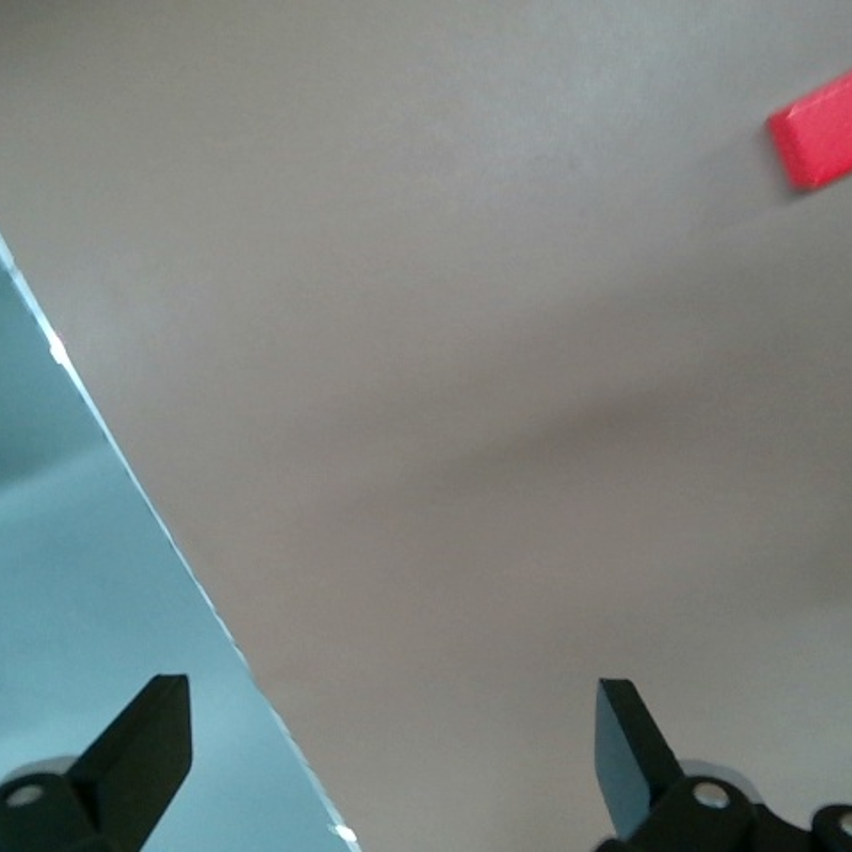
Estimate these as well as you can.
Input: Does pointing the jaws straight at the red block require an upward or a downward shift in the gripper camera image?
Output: Direction: up.
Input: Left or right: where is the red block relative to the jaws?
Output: Right for the red block.
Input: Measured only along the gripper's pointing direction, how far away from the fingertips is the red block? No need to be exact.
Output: Around 244 millimeters forward.
